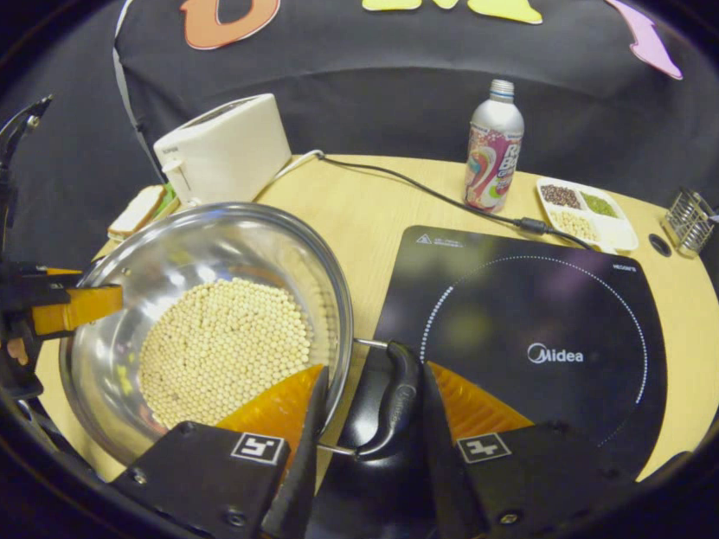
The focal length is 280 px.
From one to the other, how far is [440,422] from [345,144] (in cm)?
63.8

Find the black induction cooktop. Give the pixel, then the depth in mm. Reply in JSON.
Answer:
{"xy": [532, 323], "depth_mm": 176}

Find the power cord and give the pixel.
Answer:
(532, 226)

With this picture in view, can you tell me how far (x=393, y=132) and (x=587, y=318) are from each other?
551 mm

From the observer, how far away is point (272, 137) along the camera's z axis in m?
0.427

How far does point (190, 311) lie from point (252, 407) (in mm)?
179

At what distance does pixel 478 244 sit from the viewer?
23.9 cm

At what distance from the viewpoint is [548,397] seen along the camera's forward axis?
134mm

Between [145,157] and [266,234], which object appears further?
[145,157]

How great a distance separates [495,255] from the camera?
0.227 meters

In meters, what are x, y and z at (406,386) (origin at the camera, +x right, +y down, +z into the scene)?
(0.022, 0.063, 0.121)

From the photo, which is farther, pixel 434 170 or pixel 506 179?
pixel 434 170

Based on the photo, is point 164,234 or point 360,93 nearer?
point 164,234

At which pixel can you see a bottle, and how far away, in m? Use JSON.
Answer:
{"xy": [493, 159], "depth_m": 0.282}

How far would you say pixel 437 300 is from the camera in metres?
0.204

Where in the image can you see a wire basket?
(688, 219)

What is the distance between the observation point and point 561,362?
0.487 ft

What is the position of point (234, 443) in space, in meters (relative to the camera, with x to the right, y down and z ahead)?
(-0.039, 0.060, 0.062)

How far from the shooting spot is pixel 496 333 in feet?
0.581

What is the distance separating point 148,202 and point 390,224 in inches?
17.18

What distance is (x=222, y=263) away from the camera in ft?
0.802
